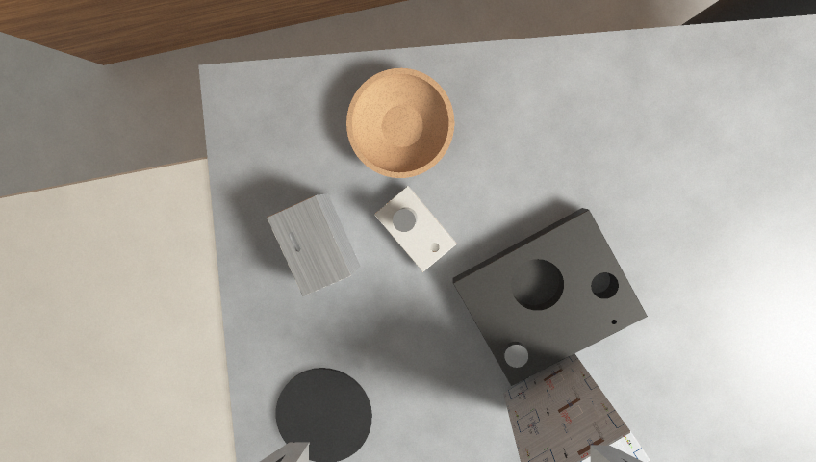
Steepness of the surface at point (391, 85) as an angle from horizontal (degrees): 44°
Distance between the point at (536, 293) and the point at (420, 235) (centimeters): 11 centimeters
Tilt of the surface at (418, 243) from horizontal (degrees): 0°
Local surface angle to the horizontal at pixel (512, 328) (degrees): 0°
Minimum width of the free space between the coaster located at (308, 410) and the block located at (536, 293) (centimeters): 12 centimeters
